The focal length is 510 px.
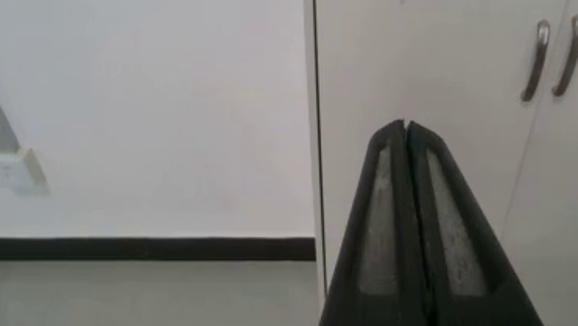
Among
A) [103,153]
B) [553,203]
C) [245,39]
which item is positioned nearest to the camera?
[553,203]

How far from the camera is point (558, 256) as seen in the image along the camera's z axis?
0.687 meters

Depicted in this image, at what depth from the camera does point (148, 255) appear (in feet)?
3.770

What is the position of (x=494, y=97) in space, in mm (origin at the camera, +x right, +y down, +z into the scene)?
(220, -70, 521)

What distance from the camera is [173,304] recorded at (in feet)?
3.551

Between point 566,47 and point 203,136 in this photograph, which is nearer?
point 566,47

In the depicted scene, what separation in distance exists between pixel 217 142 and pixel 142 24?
239 mm

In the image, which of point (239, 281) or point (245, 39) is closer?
point (245, 39)

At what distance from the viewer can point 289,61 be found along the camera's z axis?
82.7 centimetres

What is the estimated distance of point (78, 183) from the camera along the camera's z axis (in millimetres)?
1046

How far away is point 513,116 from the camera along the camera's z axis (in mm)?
534

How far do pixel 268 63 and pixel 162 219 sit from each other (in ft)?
1.432

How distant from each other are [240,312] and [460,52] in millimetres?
746

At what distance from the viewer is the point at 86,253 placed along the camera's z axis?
1.161 meters

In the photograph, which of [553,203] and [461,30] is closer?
[461,30]

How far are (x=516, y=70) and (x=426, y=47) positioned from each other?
3.94 inches

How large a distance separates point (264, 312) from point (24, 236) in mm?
531

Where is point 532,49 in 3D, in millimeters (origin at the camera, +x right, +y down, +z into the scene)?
(243, -114, 482)

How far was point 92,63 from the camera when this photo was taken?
86.9 centimetres

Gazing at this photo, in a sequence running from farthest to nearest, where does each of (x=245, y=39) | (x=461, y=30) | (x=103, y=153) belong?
1. (x=103, y=153)
2. (x=245, y=39)
3. (x=461, y=30)

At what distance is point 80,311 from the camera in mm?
1095

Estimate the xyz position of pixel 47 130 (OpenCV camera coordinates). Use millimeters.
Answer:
(-417, -57, 966)

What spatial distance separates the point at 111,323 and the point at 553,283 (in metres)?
0.833
